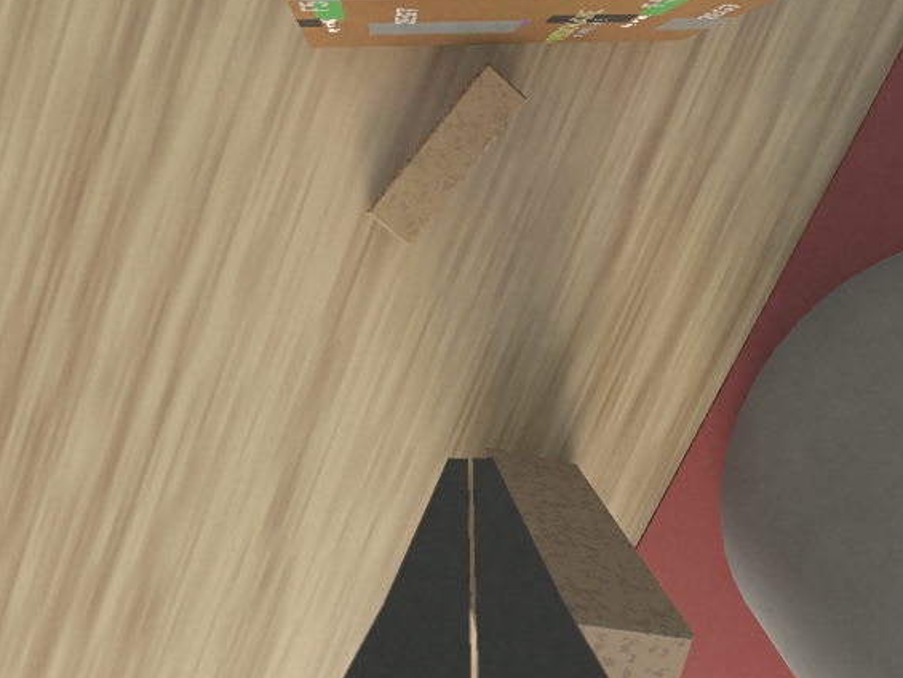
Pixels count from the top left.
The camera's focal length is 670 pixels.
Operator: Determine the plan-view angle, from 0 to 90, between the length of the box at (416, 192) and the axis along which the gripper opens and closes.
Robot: 49 deg
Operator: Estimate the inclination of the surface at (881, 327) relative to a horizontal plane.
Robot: 84 deg
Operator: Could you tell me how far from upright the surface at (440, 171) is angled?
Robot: 90 deg
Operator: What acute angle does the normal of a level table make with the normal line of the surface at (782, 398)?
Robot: 84 deg
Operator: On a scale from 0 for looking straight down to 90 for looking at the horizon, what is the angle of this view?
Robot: 15 deg
